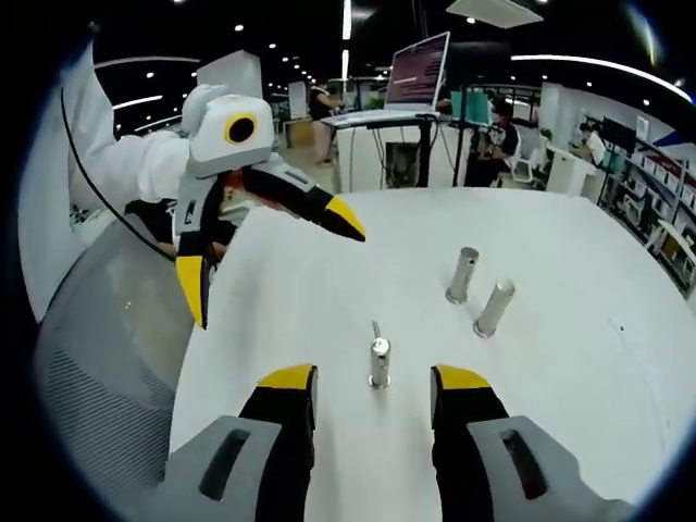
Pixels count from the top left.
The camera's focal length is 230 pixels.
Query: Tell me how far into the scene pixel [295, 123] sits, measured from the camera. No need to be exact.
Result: The depth is 410 centimetres.
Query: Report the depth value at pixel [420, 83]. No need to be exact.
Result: It's about 46 centimetres away.
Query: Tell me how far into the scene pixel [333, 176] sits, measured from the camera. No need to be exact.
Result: Looks like 297 centimetres.
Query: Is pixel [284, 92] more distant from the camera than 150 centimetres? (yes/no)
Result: Yes.
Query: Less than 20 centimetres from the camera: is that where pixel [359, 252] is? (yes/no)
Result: No.
